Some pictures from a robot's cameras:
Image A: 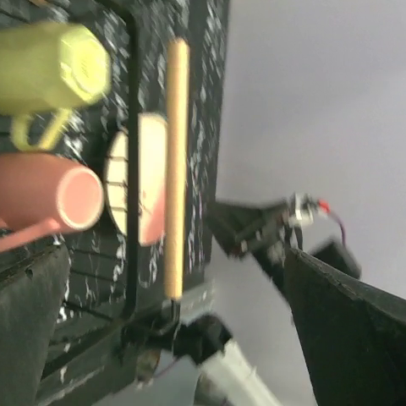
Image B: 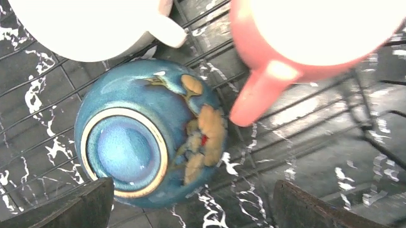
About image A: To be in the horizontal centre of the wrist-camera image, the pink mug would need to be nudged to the right.
